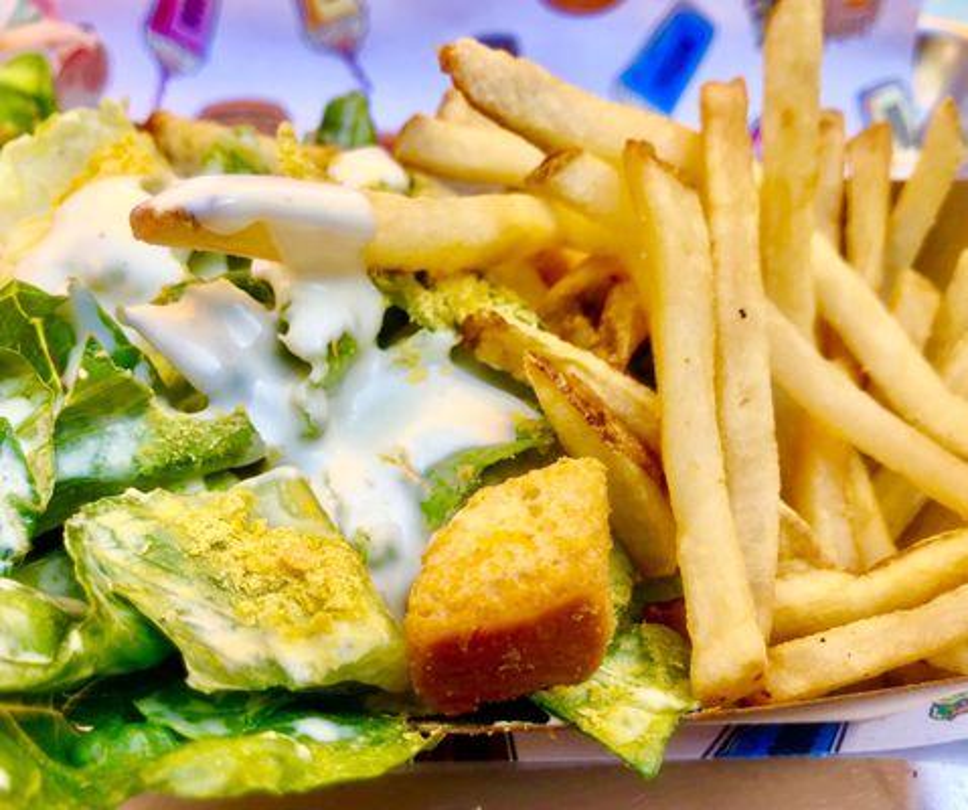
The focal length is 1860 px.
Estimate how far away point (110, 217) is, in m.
0.24
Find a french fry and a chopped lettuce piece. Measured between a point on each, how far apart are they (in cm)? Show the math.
French fry: at (695, 430), depth ≈ 21.2 cm
Chopped lettuce piece: at (244, 586), depth ≈ 20.7 cm
Gap across the image ≈ 5.4 cm
Depth gap = 21.2 − 20.7 = 0.5 cm
Total distance = √(gap across the image² + depth gap²) = √(5.4² + 0.5²) = 5.4 cm
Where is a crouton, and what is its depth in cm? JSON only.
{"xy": [515, 590], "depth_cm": 20.1}
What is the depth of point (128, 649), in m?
0.20
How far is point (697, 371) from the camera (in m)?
0.21
